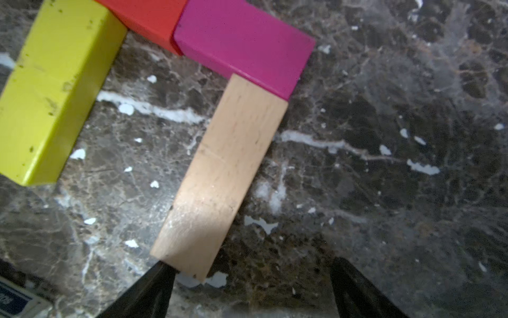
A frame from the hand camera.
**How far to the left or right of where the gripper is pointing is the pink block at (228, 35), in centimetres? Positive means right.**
-1.1

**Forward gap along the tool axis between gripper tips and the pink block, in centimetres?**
3.4

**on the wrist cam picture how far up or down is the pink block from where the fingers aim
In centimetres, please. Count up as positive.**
10.0

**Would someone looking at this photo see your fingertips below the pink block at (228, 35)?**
yes

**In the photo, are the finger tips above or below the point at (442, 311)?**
above

